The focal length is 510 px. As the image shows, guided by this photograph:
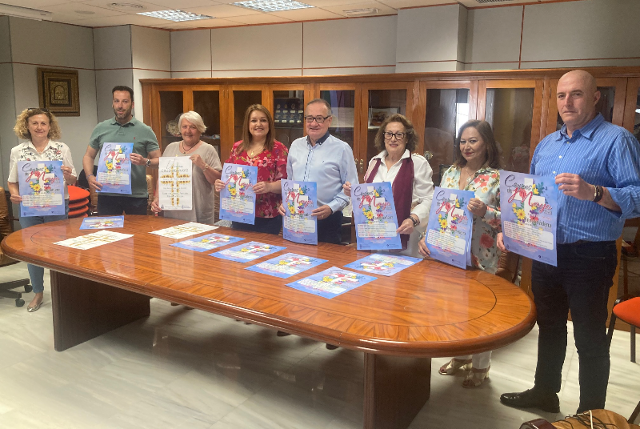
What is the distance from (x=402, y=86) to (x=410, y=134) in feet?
5.47

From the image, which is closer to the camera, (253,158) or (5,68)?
(253,158)

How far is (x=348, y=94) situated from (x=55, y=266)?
3.07 m

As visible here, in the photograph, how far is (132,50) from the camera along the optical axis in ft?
19.3

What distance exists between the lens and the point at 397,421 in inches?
95.5

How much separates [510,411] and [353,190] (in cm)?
144

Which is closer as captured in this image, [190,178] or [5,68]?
[190,178]

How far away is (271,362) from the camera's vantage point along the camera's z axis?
322cm

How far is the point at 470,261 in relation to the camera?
260cm

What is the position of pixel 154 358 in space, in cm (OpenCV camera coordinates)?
(-106, 92, 325)

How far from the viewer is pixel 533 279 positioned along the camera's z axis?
8.41 feet

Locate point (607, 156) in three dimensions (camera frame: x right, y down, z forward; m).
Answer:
(1.25, -0.25, 2.21)

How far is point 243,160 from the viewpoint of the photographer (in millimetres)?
3451

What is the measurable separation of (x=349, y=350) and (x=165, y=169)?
1.77 metres

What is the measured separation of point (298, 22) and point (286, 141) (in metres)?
1.32

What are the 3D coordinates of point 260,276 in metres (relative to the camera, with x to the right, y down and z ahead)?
(-0.28, 0.30, 2.43)

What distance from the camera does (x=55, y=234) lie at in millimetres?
3297

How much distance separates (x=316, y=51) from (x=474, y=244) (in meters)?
3.41

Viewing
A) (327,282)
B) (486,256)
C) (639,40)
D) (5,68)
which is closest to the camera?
(327,282)

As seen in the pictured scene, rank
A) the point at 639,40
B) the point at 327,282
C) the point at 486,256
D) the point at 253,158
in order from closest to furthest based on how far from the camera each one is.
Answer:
the point at 327,282 → the point at 486,256 → the point at 253,158 → the point at 639,40

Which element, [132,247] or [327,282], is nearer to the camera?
[327,282]

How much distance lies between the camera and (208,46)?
6121 millimetres

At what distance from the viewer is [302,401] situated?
2.78 meters
